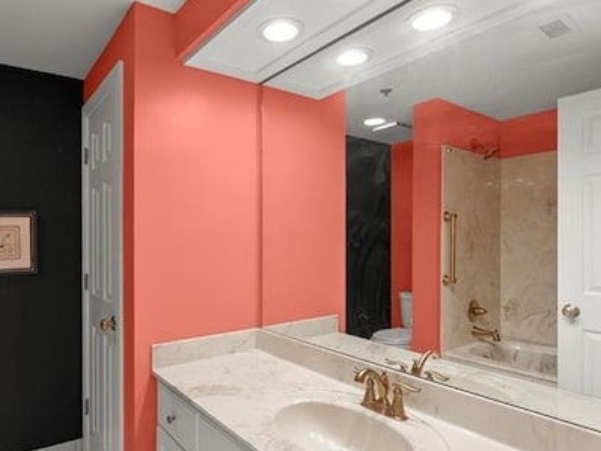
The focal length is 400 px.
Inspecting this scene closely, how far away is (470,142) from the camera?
53.7 inches

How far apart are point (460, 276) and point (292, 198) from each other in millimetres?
890

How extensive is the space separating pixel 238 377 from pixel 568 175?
4.16 ft

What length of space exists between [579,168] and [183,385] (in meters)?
1.42

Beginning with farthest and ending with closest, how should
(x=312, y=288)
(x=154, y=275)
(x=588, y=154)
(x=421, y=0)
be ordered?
(x=312, y=288), (x=154, y=275), (x=421, y=0), (x=588, y=154)

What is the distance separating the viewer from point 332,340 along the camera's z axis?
5.87 feet

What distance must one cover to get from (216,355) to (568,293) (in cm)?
135

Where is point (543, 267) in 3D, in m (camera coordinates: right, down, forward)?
(0.64, 0.12, 1.18)

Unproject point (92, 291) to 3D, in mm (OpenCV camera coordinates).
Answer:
(-1244, 397, 2203)

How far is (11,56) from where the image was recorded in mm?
2044

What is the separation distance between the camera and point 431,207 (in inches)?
58.1

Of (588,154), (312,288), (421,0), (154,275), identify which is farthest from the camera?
(312,288)

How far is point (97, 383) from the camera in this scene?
209 centimetres

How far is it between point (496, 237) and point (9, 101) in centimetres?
254

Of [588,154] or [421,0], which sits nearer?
[588,154]

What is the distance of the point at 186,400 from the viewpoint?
1.39m

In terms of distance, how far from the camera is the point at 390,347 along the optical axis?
1.56 m

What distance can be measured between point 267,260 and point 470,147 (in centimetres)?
104

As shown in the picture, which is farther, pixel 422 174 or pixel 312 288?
pixel 312 288

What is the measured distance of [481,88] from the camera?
1345mm

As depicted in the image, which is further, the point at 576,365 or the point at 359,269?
the point at 359,269

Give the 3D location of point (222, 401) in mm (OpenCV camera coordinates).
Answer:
(-276, 610, 1320)

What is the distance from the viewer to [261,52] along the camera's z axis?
173cm
